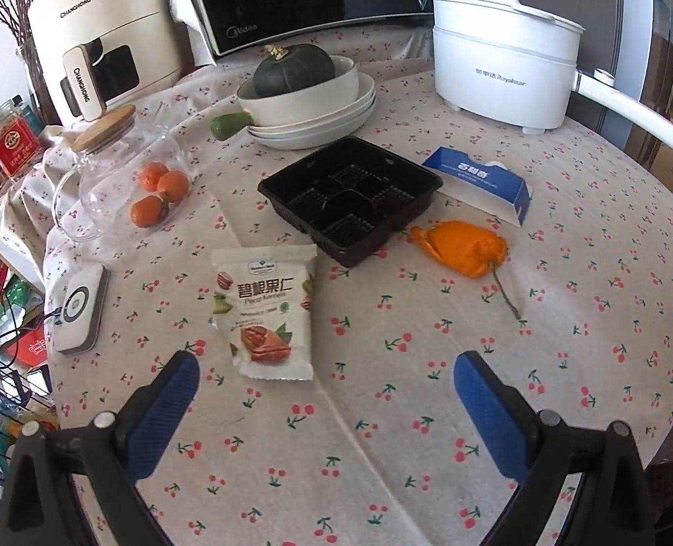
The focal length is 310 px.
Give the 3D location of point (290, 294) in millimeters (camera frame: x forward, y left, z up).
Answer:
(196, 30, -14)

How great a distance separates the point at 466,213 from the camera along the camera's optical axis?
237mm

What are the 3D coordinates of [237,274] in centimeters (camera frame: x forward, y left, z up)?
(20.6, 6.9, -0.1)

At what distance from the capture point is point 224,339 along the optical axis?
0.198m

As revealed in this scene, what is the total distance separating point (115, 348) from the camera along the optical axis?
0.199 meters

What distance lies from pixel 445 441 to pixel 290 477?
0.293 feet

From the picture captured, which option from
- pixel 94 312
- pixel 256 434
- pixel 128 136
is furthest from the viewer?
pixel 128 136

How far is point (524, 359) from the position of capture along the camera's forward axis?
0.538ft

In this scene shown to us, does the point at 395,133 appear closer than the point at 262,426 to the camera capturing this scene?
No

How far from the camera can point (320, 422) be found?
16.0cm

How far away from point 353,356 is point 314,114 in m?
0.245

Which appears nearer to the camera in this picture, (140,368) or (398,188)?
(140,368)

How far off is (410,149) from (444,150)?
0.051 m

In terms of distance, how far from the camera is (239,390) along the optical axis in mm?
175

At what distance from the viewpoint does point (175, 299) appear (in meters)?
0.224

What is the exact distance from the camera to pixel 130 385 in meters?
0.179

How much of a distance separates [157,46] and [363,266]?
441 millimetres

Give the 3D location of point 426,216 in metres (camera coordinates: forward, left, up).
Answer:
(0.242, -0.074, 0.047)

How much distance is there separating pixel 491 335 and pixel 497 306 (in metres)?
0.024

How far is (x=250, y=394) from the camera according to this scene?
0.174 meters

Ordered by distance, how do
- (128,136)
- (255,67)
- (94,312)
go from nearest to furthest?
(94,312) < (128,136) < (255,67)

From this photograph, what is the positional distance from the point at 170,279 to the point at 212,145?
227mm

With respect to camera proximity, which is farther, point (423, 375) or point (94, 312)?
point (94, 312)
